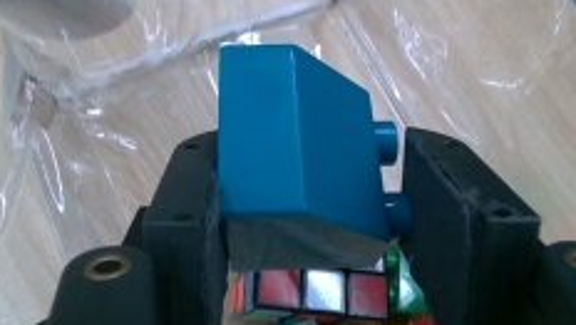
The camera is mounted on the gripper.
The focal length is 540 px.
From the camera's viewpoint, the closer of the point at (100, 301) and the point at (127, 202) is the point at (100, 301).
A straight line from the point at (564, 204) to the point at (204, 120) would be 212 millimeters long.
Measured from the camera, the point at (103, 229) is 263 millimeters away.
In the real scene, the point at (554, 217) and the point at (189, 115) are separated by 214 millimeters, point to point.
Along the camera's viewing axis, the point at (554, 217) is 314 millimeters out.
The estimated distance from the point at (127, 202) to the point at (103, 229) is 18 millimeters.
